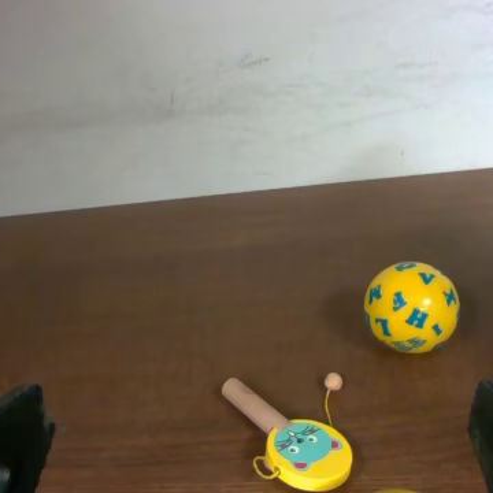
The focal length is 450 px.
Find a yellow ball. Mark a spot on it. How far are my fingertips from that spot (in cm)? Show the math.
Where the fingertips would meet: pixel (261, 404), depth ≈ 9.5 cm
Yellow ball: pixel (410, 303), depth ≈ 31.4 cm
Ahead = object depth - fingertip depth = 31.4 - 9.5 = 21.9 cm
Right of the fingertips ≈ 10.3 cm
Down from the fingertips ≈ 0.6 cm
Straight-line distance = √(ahead² + right² + down²) = √(21.9² + 10.3² + 0.6²) = 24.2 cm
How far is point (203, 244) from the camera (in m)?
0.526
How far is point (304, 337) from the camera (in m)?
0.369
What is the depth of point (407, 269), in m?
0.328
